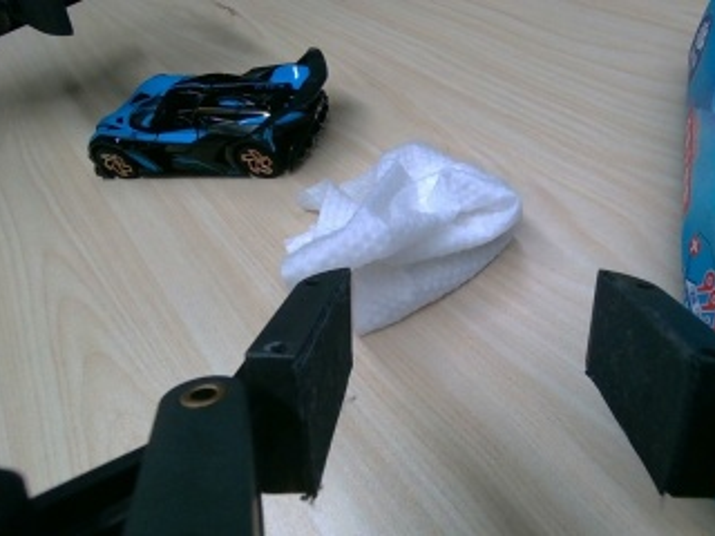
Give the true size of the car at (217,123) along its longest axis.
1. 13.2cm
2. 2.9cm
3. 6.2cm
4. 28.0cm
1.
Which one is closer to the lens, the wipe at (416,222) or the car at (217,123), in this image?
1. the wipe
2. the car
1.
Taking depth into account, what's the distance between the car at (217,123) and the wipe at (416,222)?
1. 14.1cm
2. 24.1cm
1.
